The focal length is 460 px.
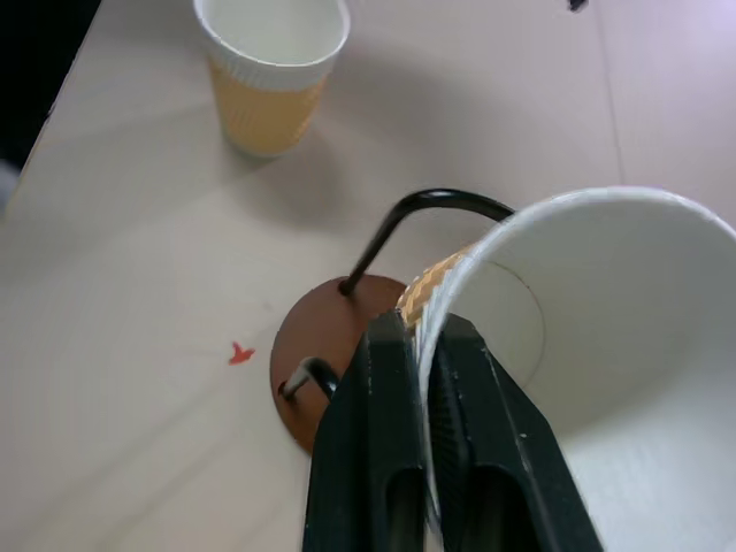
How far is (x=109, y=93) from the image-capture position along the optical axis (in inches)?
10.47

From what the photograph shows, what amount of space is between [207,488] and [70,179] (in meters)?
0.18

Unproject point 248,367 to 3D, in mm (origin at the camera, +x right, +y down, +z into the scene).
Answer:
(-59, 47, 238)

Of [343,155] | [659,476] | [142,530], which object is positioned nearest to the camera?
[659,476]

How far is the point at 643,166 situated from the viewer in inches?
14.90

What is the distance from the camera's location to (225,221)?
0.26 metres

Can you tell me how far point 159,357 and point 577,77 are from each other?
400 millimetres

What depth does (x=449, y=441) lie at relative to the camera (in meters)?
0.06

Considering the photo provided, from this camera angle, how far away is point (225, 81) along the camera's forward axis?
22.4cm

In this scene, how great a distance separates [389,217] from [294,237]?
108 millimetres

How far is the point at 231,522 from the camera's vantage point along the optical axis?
21.2cm

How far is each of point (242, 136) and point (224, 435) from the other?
16.3 cm

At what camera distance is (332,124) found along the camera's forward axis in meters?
0.30

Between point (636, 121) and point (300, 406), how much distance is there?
379mm

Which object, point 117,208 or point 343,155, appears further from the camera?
point 343,155

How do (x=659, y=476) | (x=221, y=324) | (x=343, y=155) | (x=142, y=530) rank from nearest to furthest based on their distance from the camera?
(x=659, y=476)
(x=142, y=530)
(x=221, y=324)
(x=343, y=155)

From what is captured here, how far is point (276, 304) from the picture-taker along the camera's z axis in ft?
0.83

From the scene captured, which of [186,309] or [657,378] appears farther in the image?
[186,309]

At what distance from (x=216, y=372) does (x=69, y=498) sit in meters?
0.08

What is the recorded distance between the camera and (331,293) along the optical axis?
25.3 centimetres

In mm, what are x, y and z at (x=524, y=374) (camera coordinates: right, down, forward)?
(53, 32, 147)

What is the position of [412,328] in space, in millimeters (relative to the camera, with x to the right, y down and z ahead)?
(9, 9, 78)

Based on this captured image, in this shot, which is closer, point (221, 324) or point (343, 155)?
point (221, 324)
